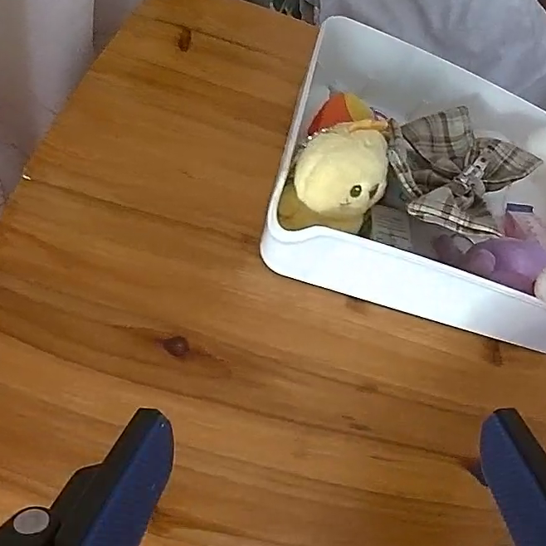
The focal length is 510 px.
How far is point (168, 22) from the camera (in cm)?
48.1
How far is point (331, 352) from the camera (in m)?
0.380
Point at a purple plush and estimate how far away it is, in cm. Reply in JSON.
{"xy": [511, 262], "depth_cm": 40.1}
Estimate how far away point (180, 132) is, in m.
0.423
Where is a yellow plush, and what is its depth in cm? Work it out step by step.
Pixel: (341, 168)
Opposite edges: (292, 174), (385, 180)
Size in pixels = sqrt((385 - 292)**2 + (180 - 174)**2) = 93 px
Real size ~ 6.9 cm
Depth = focal length * real size / size in pixels = 510 * 6.9 / 93 = 37.8 cm
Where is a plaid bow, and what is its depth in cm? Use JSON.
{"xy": [446, 168], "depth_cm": 41.4}
